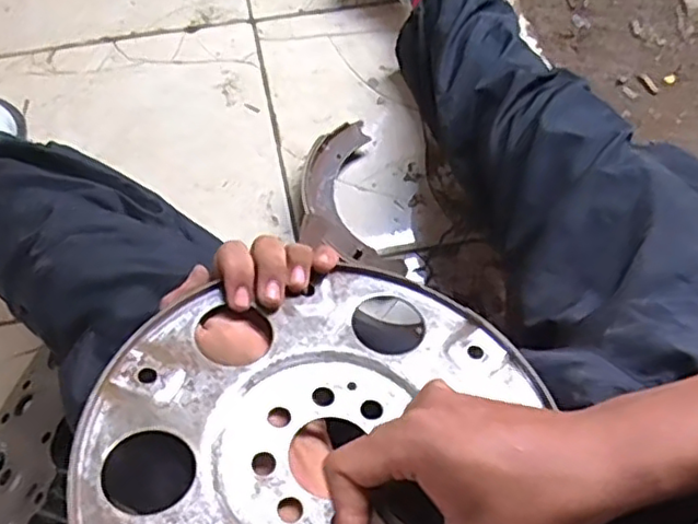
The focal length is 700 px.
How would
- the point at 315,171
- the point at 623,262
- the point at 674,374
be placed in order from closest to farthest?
the point at 674,374 → the point at 623,262 → the point at 315,171

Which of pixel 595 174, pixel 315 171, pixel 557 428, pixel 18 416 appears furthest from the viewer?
pixel 315 171

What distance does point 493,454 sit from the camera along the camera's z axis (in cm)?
30.5

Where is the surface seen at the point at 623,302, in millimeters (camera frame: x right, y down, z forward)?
(188, 28, 475)

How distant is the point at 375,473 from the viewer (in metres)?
0.322

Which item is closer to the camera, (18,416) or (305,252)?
(305,252)

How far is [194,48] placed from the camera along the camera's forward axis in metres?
0.972

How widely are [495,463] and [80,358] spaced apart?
319 millimetres

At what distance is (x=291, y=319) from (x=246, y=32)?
0.668 meters

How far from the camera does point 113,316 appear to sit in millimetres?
491

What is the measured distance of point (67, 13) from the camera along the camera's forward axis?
3.238 feet

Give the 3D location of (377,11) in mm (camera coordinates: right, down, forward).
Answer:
(42, -363, 1007)

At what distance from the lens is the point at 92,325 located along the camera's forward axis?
0.498 meters

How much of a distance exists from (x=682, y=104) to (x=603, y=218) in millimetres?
521

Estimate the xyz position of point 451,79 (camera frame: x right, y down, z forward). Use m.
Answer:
(0.121, -0.216, 0.820)

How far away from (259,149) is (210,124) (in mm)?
78

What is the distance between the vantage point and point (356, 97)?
951 mm

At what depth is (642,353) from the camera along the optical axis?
423 mm

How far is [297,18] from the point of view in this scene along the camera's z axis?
1.008 meters

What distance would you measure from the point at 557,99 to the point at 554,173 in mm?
101

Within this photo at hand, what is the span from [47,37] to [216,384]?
0.762 meters

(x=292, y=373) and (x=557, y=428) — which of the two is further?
(x=292, y=373)

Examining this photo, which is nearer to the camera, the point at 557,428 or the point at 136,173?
the point at 557,428
